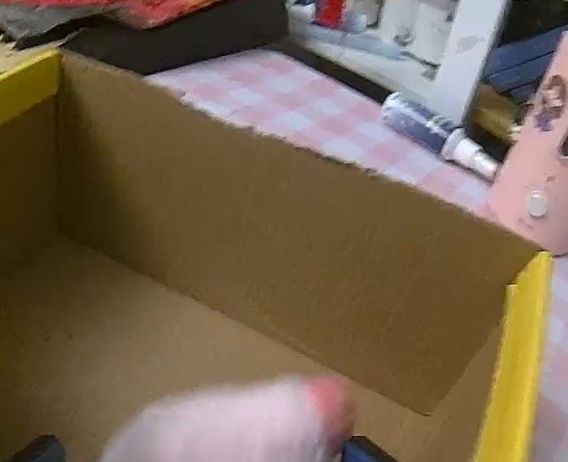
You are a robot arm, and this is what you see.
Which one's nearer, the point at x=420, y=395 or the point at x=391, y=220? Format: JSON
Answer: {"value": "point at x=391, y=220"}
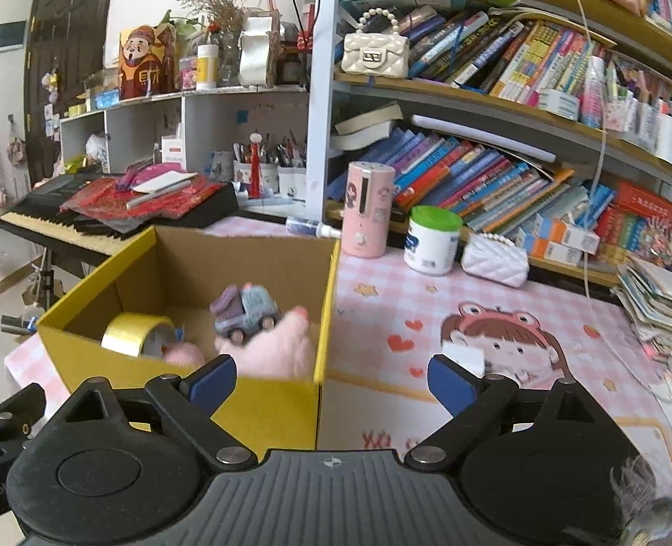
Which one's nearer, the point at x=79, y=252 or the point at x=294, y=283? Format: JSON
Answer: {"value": "point at x=294, y=283"}
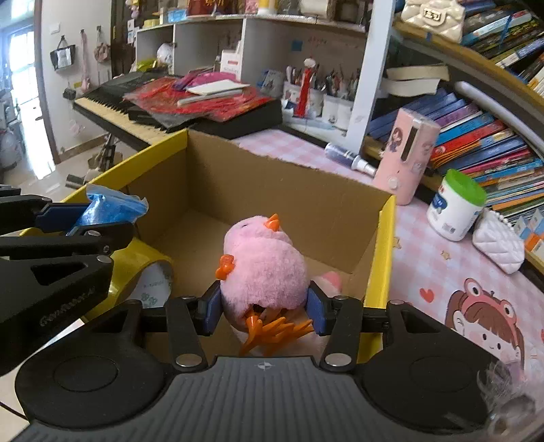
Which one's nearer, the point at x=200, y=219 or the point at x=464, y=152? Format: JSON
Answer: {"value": "point at x=200, y=219"}
